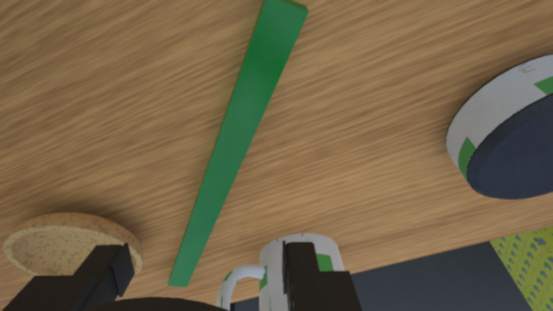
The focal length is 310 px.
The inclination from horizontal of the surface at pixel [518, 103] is 90°.
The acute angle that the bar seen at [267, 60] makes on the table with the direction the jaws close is 69°.
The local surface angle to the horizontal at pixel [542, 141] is 0°.
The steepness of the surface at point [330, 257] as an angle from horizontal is 87°.
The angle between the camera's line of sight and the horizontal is 45°.
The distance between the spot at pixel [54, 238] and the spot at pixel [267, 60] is 9 in.
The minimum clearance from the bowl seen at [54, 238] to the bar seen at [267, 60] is 1 in.
